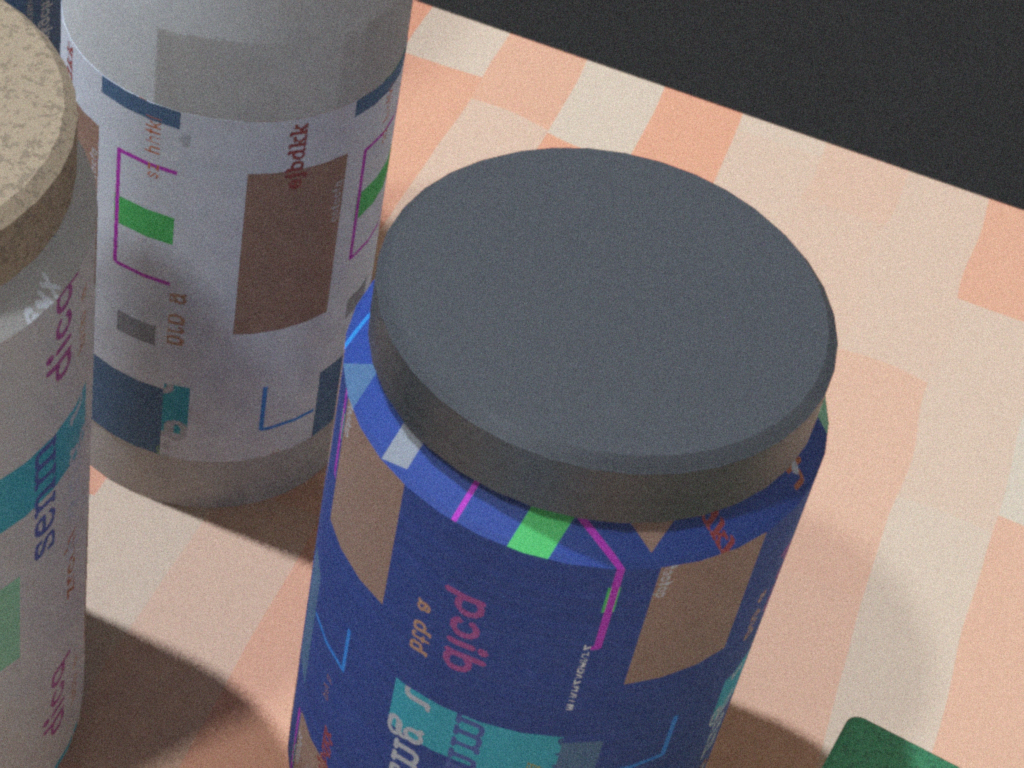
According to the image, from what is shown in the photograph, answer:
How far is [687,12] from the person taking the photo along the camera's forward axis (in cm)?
195.6

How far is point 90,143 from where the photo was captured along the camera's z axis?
1.373ft

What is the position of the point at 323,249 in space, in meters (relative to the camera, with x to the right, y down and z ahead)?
(-0.038, -0.027, 0.434)

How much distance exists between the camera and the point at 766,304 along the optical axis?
34.9 cm

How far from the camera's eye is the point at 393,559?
13.74 inches

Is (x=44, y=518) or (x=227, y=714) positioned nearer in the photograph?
(x=44, y=518)

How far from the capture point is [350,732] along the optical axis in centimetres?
38.6

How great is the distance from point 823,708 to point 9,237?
8.87 inches

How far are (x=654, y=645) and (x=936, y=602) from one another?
0.16 m

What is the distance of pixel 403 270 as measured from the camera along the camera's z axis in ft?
1.12

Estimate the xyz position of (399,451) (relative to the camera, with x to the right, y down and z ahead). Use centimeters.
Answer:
(-1.8, 1.1, 33.9)

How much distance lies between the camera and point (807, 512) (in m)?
0.51

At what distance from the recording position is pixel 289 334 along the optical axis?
44.6 cm

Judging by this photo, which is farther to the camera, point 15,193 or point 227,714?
point 227,714

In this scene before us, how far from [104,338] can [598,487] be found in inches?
6.36

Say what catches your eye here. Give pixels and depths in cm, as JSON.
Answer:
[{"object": "jar", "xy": [559, 470], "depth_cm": 32.2}]

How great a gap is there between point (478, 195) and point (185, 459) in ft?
0.44

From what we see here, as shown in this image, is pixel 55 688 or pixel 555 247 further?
pixel 55 688
